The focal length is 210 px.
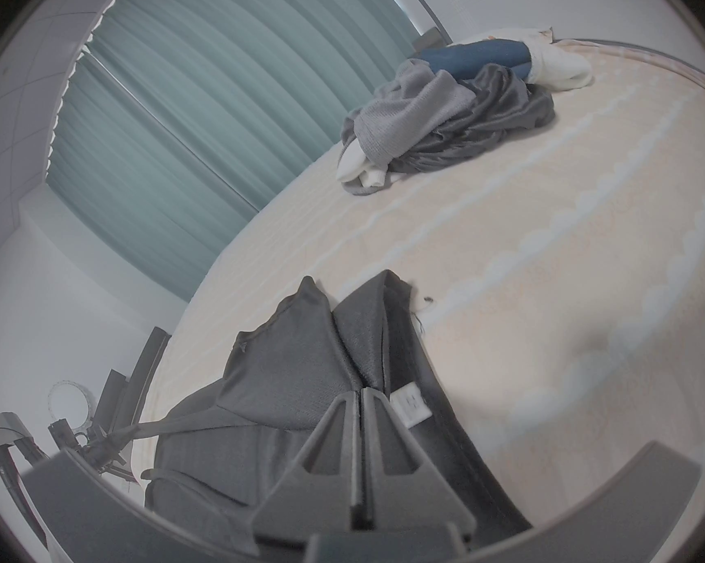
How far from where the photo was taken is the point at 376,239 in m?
0.22

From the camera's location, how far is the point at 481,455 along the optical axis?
0.07 m

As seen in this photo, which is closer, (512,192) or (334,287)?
(512,192)

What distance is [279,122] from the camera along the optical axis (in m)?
1.17

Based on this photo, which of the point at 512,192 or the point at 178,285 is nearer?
the point at 512,192

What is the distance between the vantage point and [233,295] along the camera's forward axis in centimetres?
47.9

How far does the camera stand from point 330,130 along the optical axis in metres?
1.24

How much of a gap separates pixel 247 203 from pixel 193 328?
48.04 inches

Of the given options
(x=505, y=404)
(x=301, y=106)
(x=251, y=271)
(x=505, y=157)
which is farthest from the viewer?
(x=301, y=106)

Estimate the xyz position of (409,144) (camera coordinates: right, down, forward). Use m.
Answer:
(0.067, -0.162, 0.219)

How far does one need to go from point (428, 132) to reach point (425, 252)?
0.526ft

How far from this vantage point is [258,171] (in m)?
1.37

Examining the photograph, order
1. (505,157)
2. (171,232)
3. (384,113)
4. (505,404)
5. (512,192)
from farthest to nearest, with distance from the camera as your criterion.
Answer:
(171,232)
(384,113)
(505,157)
(512,192)
(505,404)

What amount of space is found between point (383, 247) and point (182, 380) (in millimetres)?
583

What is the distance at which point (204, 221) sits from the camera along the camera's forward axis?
156.9cm

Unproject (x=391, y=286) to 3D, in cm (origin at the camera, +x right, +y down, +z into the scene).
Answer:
(2.7, 0.3, 14.4)

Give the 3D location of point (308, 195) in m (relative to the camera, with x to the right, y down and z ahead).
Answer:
(-0.129, -0.250, 0.587)

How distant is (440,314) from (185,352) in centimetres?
72.8

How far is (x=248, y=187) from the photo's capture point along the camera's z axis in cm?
143.8

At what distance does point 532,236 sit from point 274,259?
40.5 cm

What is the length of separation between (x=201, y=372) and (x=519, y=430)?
47.9cm

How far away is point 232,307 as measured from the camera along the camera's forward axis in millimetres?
422

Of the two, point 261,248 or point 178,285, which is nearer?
point 261,248
